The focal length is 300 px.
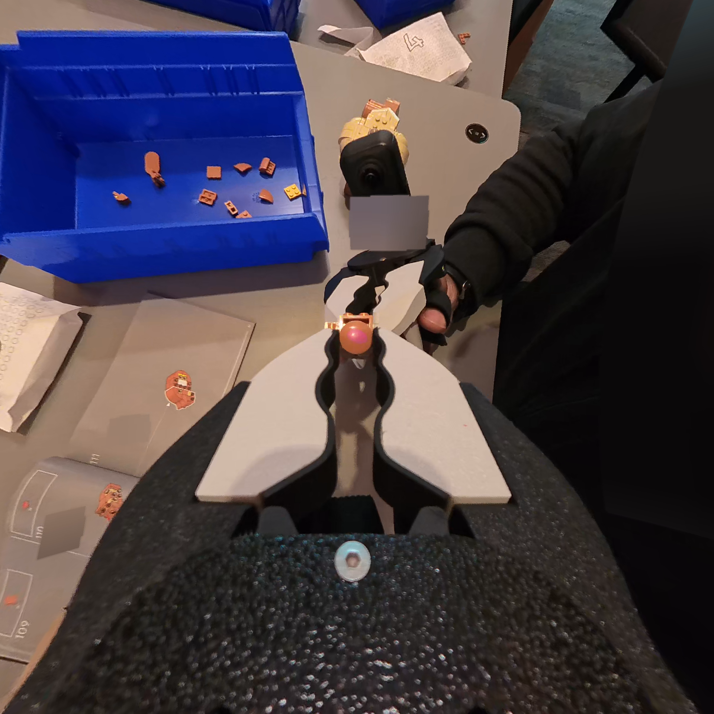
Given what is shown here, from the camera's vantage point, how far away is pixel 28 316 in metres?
0.290

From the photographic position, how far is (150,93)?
0.333 m

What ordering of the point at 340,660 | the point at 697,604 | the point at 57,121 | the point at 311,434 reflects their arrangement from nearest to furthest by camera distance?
the point at 340,660
the point at 311,434
the point at 697,604
the point at 57,121

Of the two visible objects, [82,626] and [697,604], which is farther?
[697,604]

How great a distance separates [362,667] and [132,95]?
50.6cm

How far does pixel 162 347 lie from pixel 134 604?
1.104 ft

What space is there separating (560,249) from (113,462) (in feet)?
3.806

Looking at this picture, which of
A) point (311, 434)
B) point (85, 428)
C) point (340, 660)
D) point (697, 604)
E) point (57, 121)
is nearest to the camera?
point (340, 660)

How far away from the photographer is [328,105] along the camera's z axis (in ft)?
1.374

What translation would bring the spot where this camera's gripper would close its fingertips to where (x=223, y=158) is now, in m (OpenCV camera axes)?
(-0.170, -0.242, 0.239)

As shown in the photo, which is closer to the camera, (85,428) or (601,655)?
(601,655)

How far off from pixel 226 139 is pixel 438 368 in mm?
451

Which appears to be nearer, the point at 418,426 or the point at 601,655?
the point at 601,655

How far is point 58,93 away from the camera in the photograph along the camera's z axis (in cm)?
31.8

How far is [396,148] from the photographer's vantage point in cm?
21.8

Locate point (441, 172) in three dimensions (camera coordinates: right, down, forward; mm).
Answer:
(118, -256, 415)

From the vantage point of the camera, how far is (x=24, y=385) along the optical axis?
0.281 m

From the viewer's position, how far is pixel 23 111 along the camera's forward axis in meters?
0.303

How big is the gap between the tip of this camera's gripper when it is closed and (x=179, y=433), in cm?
25.9

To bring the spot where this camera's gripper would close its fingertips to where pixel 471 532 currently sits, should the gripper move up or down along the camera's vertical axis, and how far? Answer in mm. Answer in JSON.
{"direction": "down", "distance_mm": 44}

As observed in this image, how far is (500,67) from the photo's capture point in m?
0.575

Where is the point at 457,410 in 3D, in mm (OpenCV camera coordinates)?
(28, 15, 84)

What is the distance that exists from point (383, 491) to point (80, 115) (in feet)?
1.694

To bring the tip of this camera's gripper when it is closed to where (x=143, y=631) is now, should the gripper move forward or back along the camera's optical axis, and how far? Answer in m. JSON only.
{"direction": "back", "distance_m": 0.101}

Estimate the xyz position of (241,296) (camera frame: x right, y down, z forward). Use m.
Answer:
(-0.134, -0.071, 0.349)

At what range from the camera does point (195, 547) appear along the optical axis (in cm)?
5.4

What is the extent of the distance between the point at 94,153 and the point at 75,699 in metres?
0.524
